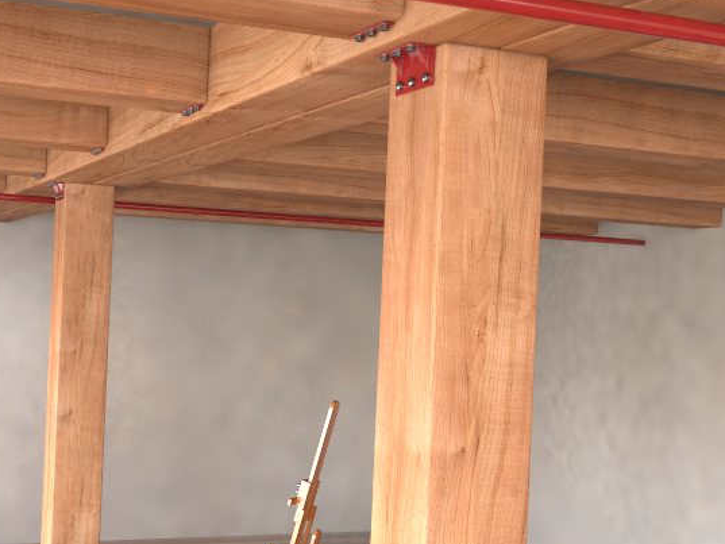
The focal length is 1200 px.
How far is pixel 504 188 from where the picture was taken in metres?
2.97

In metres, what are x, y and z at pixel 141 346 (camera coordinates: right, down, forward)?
(-2.21, 0.74, 11.81)

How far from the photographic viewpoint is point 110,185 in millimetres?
6977

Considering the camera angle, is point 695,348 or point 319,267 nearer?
point 695,348

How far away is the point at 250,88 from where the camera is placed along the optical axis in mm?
3787

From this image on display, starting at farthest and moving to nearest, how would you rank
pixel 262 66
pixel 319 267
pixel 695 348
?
pixel 319 267 > pixel 695 348 > pixel 262 66

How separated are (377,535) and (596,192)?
13.2 feet

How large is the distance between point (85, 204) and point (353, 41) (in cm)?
413

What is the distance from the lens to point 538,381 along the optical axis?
11.0 meters

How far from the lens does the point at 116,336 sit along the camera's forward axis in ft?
38.4

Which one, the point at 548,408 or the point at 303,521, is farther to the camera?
the point at 548,408

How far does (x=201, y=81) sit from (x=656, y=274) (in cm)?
617

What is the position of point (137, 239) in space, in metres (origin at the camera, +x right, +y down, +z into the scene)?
(-2.25, -0.32, 11.81)

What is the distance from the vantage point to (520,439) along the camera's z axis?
9.79ft

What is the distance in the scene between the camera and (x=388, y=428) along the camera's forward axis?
3065 millimetres

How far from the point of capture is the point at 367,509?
12.9m

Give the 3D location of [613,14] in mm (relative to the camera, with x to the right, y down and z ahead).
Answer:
(493, -508, 2410)

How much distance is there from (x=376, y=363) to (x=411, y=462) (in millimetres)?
10022

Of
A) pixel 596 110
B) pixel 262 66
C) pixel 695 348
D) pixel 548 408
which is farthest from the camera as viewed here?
pixel 548 408

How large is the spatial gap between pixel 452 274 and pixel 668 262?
6908 millimetres

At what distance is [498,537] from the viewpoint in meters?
2.95

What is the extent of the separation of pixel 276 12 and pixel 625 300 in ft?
24.6

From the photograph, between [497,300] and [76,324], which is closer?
[497,300]
